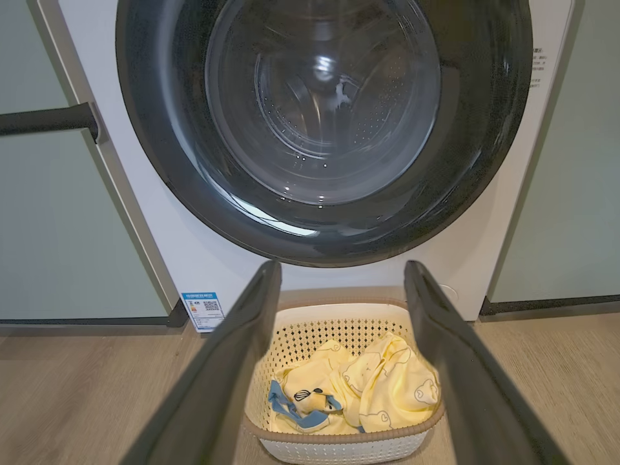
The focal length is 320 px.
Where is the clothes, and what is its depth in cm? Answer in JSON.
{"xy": [383, 387], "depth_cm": 43.6}
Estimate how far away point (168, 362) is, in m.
0.653
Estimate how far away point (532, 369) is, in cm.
60.1
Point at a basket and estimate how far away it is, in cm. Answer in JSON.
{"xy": [319, 323], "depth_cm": 59.1}
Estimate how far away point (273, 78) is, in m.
0.413
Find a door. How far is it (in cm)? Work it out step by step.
Pixel: (159, 141)
Endpoints: (135, 134), (516, 134)
Size in the image = 516 - 135 = 381 px
Actual size ≈ 46.2 cm
Distance from the camera = focal length · actual size / size in the image = 320 · 46.2 / 381 = 38.8 cm
